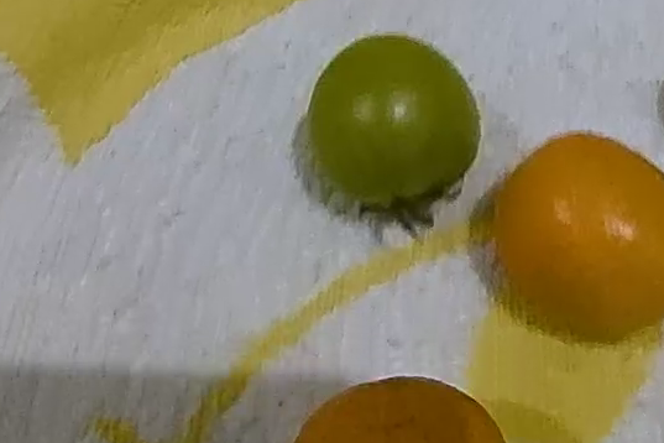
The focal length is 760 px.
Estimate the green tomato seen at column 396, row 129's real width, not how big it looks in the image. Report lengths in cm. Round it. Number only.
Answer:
3
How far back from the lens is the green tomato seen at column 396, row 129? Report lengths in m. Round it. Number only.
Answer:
0.13
